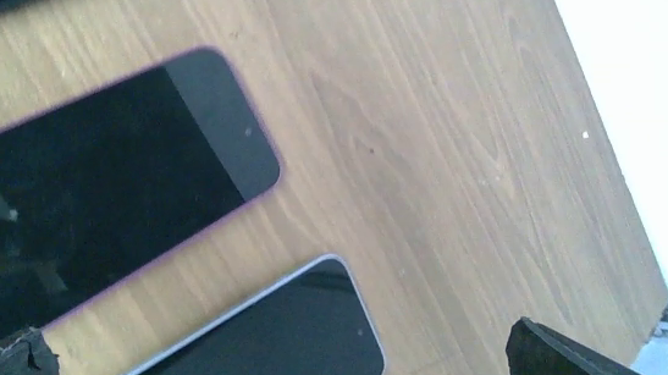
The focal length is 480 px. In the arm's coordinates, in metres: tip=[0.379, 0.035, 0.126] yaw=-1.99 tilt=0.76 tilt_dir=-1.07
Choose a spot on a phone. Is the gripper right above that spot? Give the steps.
Phone: pixel (11, 230)
Going straight down, the gripper lands at: (142, 301)
Error right in the picture ≈ -0.048 m
Error up in the picture ≈ 0.028 m
Picture right, in the arm's axes = (cos(yaw), sin(yaw)) = (cos(-1.99), sin(-1.99)) = (-0.407, -0.913)
Picture up, in the arm's axes = (-sin(yaw), cos(yaw)) = (0.913, -0.407)
Move = error right · picture right + error up · picture up = -0.048 · (-0.407, -0.913) + 0.028 · (0.913, -0.407) = (0.045, 0.032) m
Goal = tip + move = (0.379, 0.035) + (0.045, 0.032) = (0.424, 0.067) m
Length of the move = √(0.045² + 0.032²) = 0.055 m
Lined up (within 0.02 m)? 0.055 ≥ 0.02, so no
